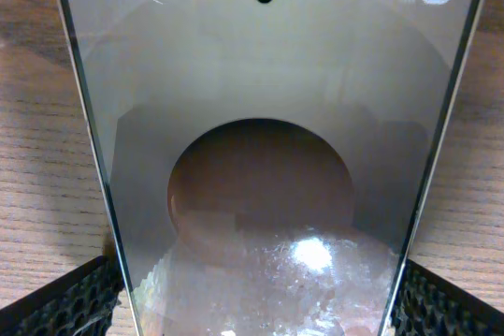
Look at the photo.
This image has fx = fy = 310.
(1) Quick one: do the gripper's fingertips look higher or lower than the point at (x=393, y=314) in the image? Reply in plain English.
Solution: In the image, the gripper's fingertips appear higher than the point at (x=393, y=314).
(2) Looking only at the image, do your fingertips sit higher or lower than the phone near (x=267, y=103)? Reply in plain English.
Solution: In the image, the fingertips appear lower than the phone near (x=267, y=103).
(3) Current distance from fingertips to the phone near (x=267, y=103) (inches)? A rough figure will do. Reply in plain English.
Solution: Distance is 2 in.
